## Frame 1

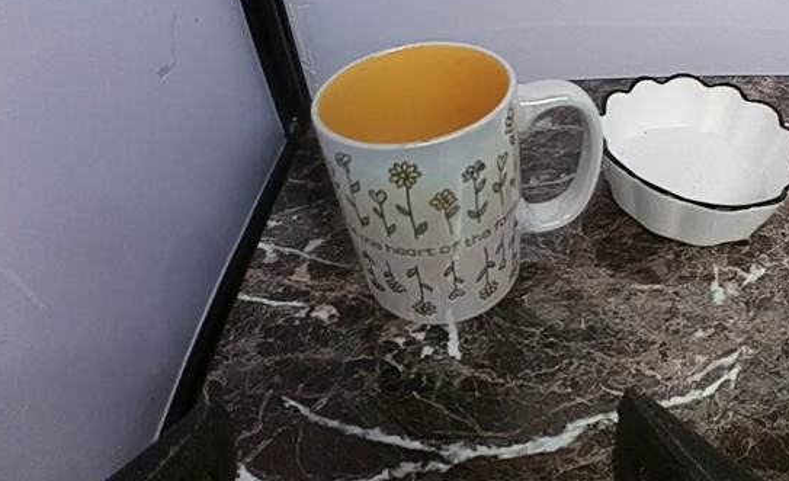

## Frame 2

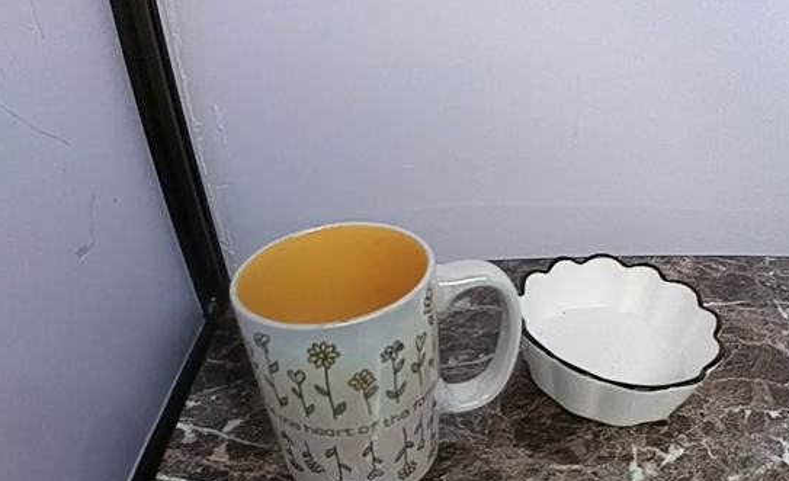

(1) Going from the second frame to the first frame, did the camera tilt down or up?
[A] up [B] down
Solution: B
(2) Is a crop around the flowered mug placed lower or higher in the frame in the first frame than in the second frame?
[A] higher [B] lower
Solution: A
